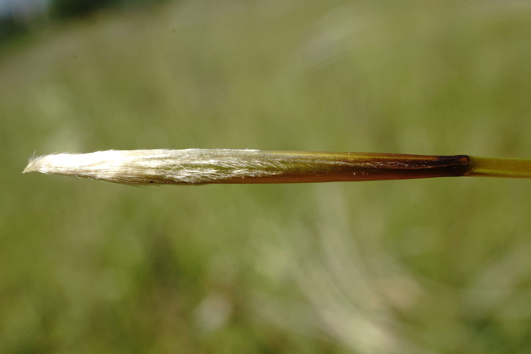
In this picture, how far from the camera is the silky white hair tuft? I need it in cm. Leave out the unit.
1.7
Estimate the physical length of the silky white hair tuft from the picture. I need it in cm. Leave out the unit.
1.3
